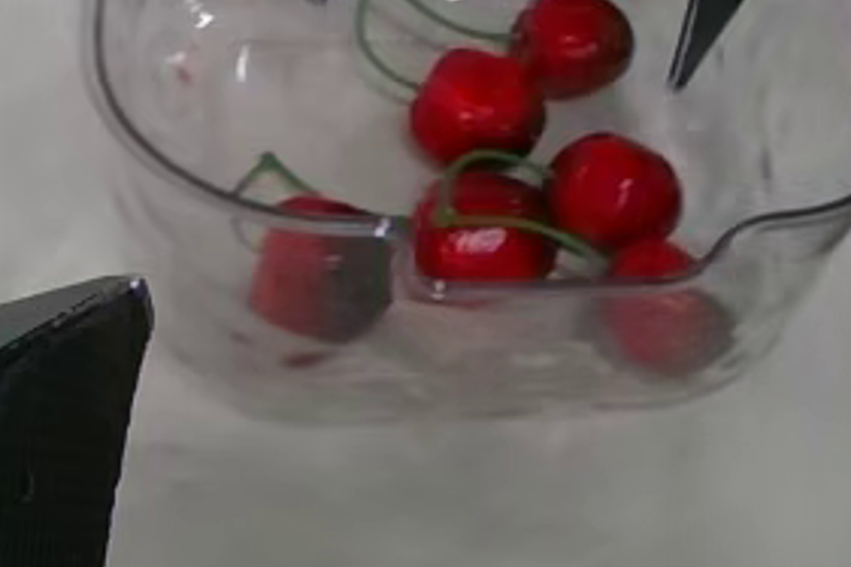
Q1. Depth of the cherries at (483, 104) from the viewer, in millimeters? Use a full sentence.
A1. The estimated depth of the cherries at (483, 104) from the camera is 276mm.

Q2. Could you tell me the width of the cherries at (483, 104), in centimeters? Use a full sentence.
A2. In reality, the cherries at (483, 104) is 3.1cm wide.

